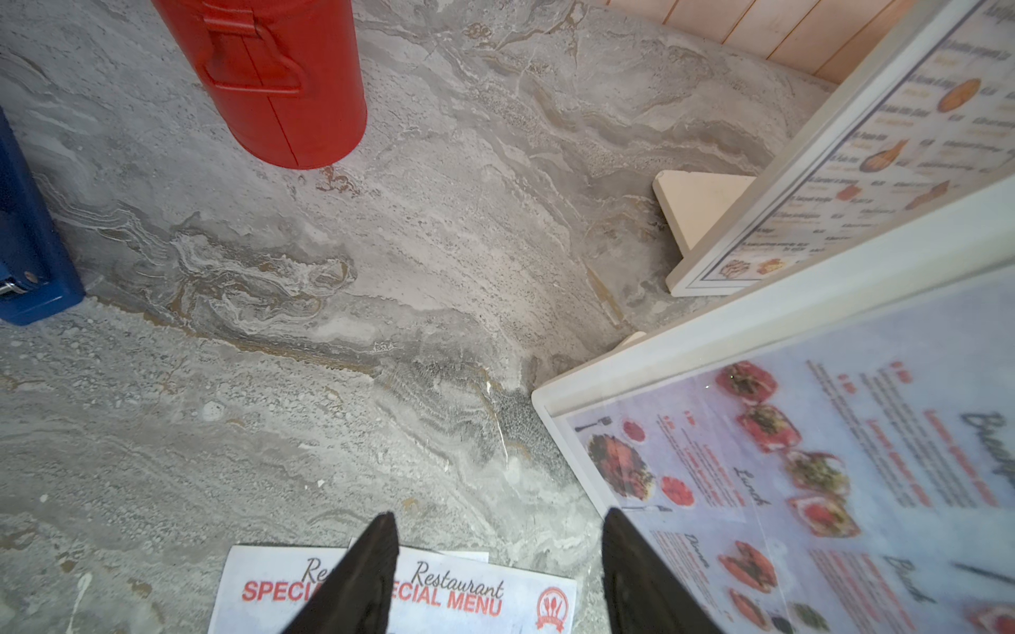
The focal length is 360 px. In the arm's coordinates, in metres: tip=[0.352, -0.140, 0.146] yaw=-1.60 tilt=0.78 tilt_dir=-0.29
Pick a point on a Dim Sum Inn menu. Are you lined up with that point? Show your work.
Dim Sum Inn menu: at (809, 472)
Going straight down, the gripper lands at: (446, 472)
Error right in the image: about 0.115 m
Error up in the image: about 0.009 m
Image right, in the arm's axes = (cos(yaw), sin(yaw)) = (cos(-1.60), sin(-1.60)) = (-0.029, -1.000)
Image up, in the arm's axes = (-sin(yaw), cos(yaw)) = (1.000, -0.029)
Move = error right * image right + error up * image up = 0.115 * (-0.029, -1.000) + 0.009 * (1.000, -0.029) = (0.006, -0.115) m
New position = tip + move = (0.352, -0.140) + (0.006, -0.115) = (0.358, -0.255) m
Length of the move = sqrt(0.006^2 + (-0.115)^2) = 0.115 m
Lined up (within 0.02 m)? 0.115 >= 0.02, so no
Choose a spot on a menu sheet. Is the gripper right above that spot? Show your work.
Menu sheet: at (907, 175)
Going straight down, the gripper lands at: (446, 472)
Error right in the image: about 0.251 m
Error up in the image: about 0.158 m
Image right, in the arm's axes = (cos(yaw), sin(yaw)) = (cos(-1.60), sin(-1.60)) = (-0.029, -1.000)
Image up, in the arm's axes = (-sin(yaw), cos(yaw)) = (1.000, -0.029)
Move = error right * image right + error up * image up = 0.251 * (-0.029, -1.000) + 0.158 * (1.000, -0.029) = (0.151, -0.256) m
New position = tip + move = (0.352, -0.140) + (0.151, -0.256) = (0.503, -0.396) m
Length of the move = sqrt(0.151^2 + (-0.256)^2) = 0.297 m
Lined up (within 0.02 m)? 0.297 >= 0.02, so no
